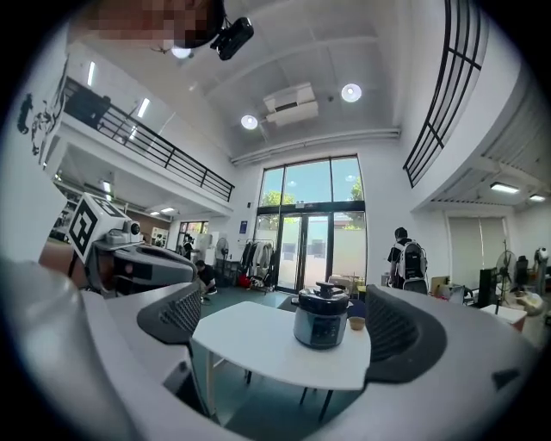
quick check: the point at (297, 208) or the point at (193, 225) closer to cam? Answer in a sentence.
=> The point at (297, 208) is closest.
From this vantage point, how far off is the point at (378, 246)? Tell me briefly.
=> Looks like 3.30 m.
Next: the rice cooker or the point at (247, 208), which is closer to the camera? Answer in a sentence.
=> That would be the rice cooker.
